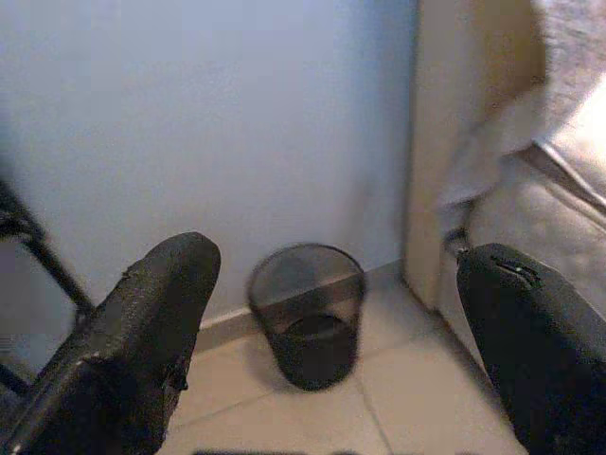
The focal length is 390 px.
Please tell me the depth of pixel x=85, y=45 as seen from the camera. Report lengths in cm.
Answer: 58.7 centimetres
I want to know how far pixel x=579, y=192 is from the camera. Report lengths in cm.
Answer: 49.8 centimetres
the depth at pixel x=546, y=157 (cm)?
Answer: 52.6 centimetres
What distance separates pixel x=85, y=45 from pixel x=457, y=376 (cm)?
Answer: 92.9 centimetres
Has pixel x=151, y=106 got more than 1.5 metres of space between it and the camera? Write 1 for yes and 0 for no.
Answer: 0
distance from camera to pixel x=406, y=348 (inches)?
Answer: 34.9 inches
